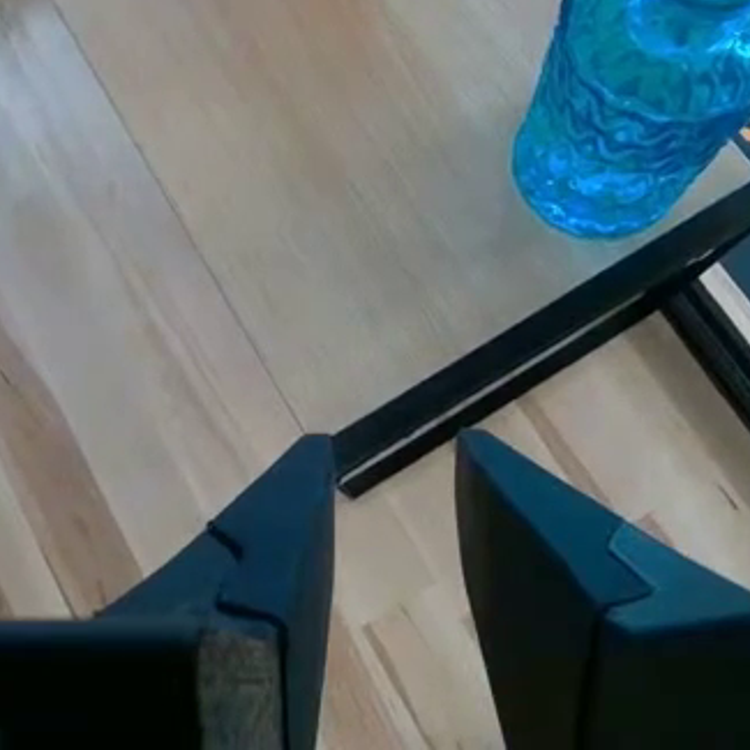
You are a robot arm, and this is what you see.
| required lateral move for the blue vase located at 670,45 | right |
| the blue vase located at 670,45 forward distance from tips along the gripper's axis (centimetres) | 10.9 |
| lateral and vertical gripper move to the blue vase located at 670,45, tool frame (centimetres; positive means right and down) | 7.8, -5.9 |
